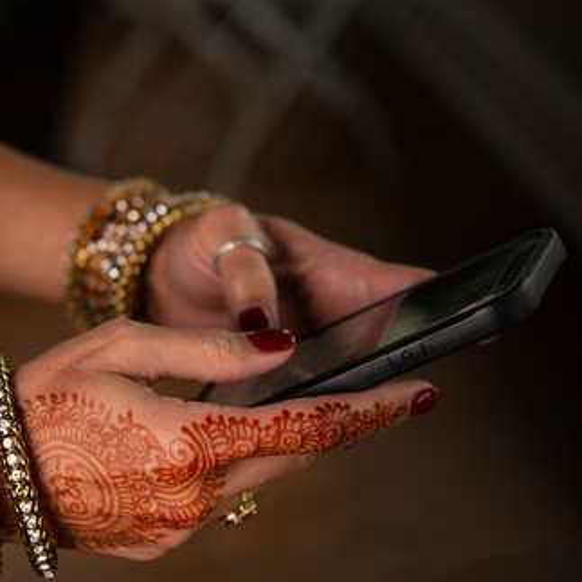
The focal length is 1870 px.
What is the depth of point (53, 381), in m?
0.64
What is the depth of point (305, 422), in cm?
62.6
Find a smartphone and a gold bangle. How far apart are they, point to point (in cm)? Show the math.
Smartphone: at (411, 327), depth ≈ 64.8 cm
Gold bangle: at (17, 463), depth ≈ 62.8 cm
Offset in the image plane ≈ 14.3 cm
Depth offset = 64.8 − 62.8 = 2.0 cm
Straight-line distance = √(offset in the image plane² + depth offset²) = √(14.3² + 2.0²) = 14.4 cm
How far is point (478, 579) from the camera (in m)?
0.72
